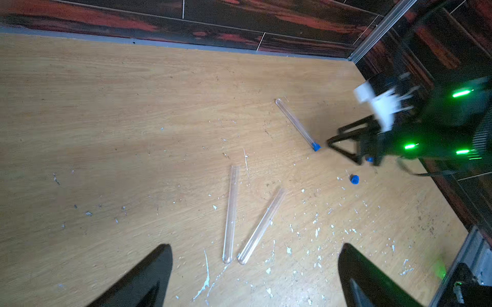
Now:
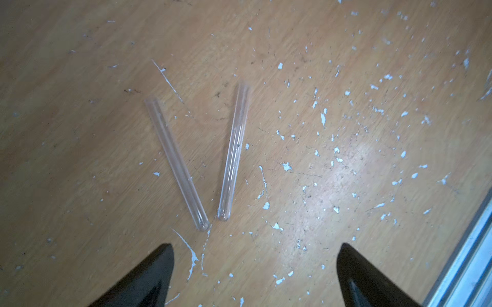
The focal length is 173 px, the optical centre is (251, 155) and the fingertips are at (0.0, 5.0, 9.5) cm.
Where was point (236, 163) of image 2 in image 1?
[263, 230]
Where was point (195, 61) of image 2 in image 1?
[263, 162]
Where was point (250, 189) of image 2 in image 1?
[263, 252]
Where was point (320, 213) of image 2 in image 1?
[299, 298]
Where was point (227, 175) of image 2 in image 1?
[255, 234]
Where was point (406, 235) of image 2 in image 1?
out of view
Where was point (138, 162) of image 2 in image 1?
[208, 193]
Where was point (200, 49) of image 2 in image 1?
[267, 158]
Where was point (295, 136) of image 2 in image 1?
[299, 234]
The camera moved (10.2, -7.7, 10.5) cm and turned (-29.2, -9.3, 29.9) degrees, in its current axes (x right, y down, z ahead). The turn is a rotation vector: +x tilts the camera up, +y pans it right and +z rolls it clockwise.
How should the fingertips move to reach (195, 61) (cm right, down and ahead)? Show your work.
Match in image 1: (263, 162)
Lens distortion: small
Without the rotation = (263, 162) rotated by (29.2, 9.3, -29.9) degrees = (271, 54)
Parallax in x = 271 − 195 = 76 px
Pixels from centre = 271 − 251 = 20 px
Depth = (focal length × move right − pixels from centre × move ahead) ÷ parallax = (173 × 10.2 − 20 × 10.5) ÷ 76 = (1764.6 − 210) ÷ 76 = 1554.6 ÷ 76 = 20.5 cm
Right of the camera ≈ -6.7 cm
Down from the camera ≈ -10.5 cm
Offset = (right, down, depth) − fingertips = (-6.7, -10.5, 20.5) − (0.0, 5.0, 9.5) = (-6.7, -15.5, 11.0) cm
Between the fingers? no
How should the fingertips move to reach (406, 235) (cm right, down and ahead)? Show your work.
Match in image 1: out of view, so can't triangulate
Depth ≈ 22.0 cm
Right of the camera ≈ 19.8 cm
Down from the camera ≈ 9.6 cm
Offset = (right, down, depth) − fingertips = (19.8, 9.6, 22.0) − (0.0, 5.0, 9.5) = (19.8, 4.6, 12.5) cm
Between the fingers? no
